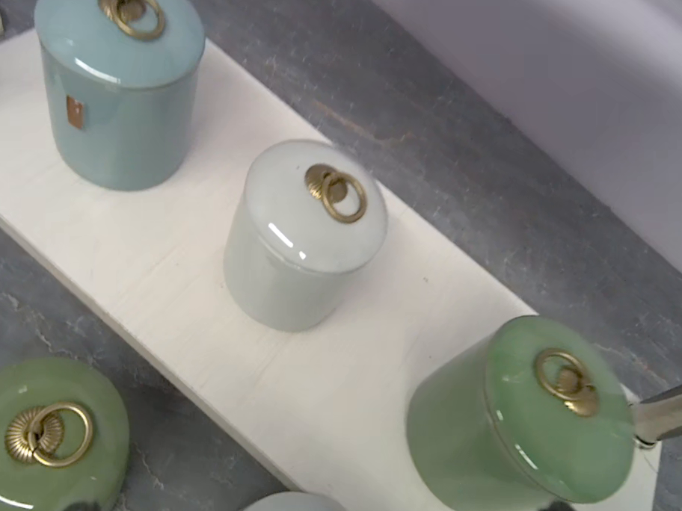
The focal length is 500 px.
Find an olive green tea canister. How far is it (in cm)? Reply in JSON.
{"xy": [520, 420], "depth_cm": 21.7}
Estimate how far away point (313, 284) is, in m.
0.245
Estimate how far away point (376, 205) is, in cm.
25.2
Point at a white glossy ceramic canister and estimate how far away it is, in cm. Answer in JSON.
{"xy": [311, 217], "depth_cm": 23.4}
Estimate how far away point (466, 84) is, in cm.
60.2
